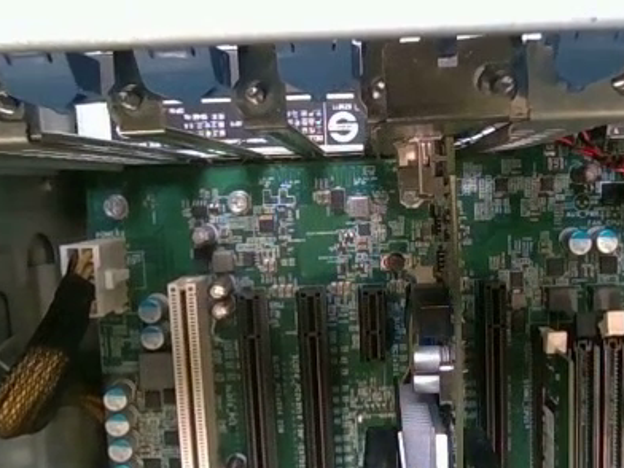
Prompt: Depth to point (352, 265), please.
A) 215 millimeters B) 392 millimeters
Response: A)

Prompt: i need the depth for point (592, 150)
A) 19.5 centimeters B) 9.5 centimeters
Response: A)

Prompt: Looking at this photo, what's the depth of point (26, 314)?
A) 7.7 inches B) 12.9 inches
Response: A)

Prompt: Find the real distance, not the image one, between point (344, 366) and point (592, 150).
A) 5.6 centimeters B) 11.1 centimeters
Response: B)

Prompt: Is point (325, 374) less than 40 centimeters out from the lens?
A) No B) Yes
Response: B)

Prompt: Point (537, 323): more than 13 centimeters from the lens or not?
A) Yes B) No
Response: A)

